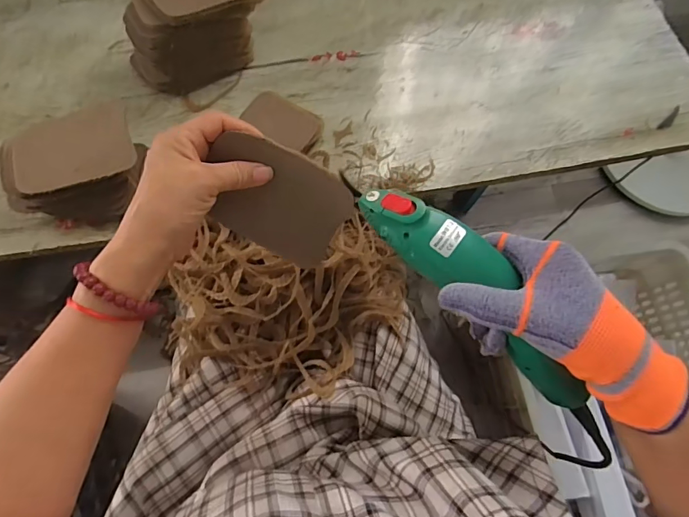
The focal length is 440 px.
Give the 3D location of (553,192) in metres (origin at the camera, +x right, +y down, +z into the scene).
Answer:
(0.541, -0.173, 1.154)

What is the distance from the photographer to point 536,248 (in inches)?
11.55

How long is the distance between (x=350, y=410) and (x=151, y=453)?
0.186 m

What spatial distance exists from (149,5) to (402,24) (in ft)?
1.096

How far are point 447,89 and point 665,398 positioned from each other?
43.3 centimetres

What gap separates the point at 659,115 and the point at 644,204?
0.661 meters

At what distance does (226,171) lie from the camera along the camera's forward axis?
1.015 feet

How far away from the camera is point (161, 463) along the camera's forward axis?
1.344 feet

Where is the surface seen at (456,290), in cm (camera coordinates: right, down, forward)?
(7.1, 2.0, 28.5)

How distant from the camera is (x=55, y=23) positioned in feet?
1.897

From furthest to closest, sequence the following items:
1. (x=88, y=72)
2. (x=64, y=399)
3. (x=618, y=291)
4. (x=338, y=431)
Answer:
(x=618, y=291) → (x=88, y=72) → (x=338, y=431) → (x=64, y=399)

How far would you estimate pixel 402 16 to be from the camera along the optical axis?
613 millimetres

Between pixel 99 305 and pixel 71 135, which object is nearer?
pixel 99 305

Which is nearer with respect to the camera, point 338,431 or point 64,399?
point 64,399

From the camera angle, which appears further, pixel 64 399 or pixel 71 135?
pixel 71 135

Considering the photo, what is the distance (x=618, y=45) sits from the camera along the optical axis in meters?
0.615

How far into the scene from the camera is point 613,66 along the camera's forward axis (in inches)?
23.76

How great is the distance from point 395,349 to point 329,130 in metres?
0.275

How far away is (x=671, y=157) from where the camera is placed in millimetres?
1082

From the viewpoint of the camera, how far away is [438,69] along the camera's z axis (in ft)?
1.914

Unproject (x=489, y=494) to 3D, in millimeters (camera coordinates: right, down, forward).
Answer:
(78, 128, 250)

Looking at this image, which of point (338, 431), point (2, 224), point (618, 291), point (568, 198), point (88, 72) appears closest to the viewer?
point (338, 431)

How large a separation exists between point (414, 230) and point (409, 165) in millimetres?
255
